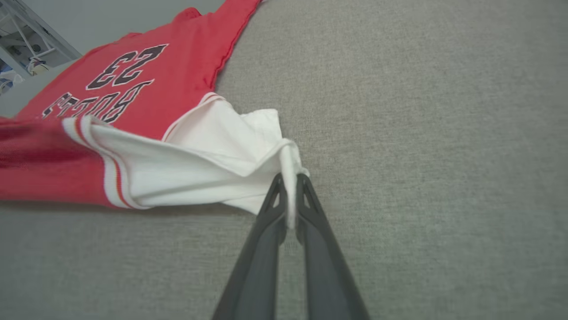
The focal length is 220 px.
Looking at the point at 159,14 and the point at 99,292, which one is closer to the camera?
the point at 99,292

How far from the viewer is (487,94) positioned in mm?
139

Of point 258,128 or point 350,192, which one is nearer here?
point 350,192

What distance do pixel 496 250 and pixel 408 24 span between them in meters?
0.189

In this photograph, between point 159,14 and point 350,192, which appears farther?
point 159,14

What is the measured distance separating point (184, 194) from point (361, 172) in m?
0.110

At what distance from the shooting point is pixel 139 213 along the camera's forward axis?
0.506 feet

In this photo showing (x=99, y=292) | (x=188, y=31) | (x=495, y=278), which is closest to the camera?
(x=495, y=278)

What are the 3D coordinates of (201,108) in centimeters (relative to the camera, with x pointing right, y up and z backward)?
(-6.5, 4.0, -17.1)

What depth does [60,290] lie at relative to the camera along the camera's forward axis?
0.144 metres

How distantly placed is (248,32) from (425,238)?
251 mm

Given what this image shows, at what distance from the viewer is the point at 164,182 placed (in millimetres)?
130

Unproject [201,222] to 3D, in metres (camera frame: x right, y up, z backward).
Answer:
(-0.053, -0.041, -0.140)

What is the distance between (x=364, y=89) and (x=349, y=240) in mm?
108

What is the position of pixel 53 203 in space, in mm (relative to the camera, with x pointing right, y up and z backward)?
(-201, -39, -181)

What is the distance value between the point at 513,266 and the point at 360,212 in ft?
0.242

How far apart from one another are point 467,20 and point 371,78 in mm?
110

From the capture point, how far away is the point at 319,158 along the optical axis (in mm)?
142

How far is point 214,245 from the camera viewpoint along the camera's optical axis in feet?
0.435

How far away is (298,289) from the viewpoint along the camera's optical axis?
0.370 feet

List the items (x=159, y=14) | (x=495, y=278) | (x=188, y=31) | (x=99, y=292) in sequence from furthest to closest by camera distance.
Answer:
(x=159, y=14) > (x=188, y=31) > (x=99, y=292) > (x=495, y=278)

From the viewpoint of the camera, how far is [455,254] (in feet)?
0.344

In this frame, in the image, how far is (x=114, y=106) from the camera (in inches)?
8.58
